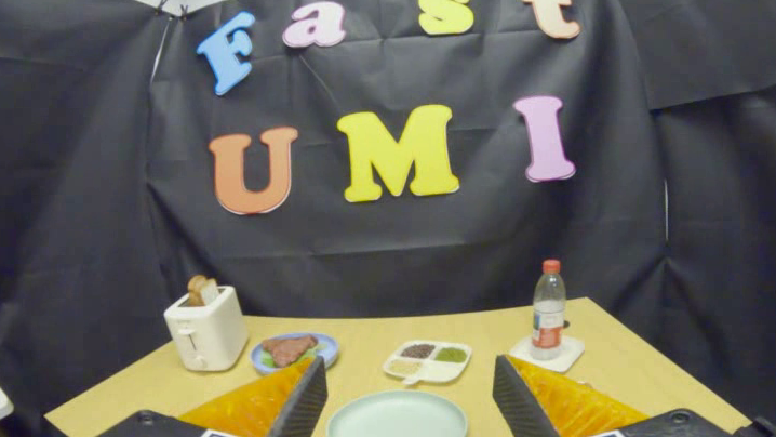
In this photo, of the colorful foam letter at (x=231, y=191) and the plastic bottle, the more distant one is the colorful foam letter.
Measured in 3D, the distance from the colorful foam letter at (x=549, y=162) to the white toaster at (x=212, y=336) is 1062mm.
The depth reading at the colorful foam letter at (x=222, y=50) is 990mm.
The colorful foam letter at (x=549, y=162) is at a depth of 1051mm.
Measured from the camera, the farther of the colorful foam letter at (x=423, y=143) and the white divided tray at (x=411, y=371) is the colorful foam letter.
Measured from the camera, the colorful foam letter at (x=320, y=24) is 1006mm away.
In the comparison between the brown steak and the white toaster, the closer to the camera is the white toaster.
